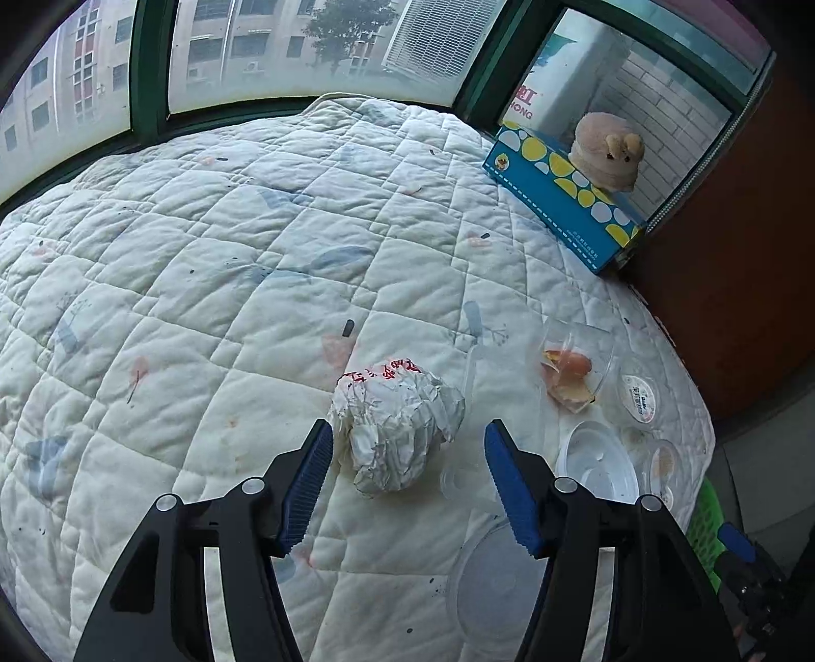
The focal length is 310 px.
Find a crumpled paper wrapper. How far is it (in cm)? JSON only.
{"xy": [400, 425], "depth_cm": 11.8}
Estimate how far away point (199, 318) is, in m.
0.162
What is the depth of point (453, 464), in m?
0.168
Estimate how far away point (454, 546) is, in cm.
14.2
